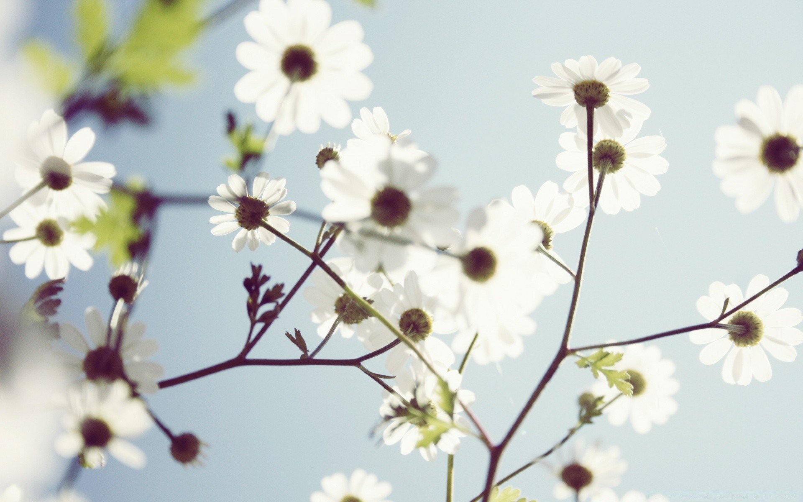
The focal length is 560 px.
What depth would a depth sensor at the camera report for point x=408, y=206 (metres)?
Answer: 0.076 meters
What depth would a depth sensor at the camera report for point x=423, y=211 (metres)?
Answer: 0.076 meters
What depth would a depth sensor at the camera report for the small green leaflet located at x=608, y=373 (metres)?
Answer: 0.102 meters
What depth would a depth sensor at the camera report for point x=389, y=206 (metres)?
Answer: 0.075 meters
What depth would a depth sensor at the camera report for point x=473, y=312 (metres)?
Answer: 0.082 meters
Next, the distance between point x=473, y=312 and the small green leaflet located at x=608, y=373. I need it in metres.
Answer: 0.036 meters
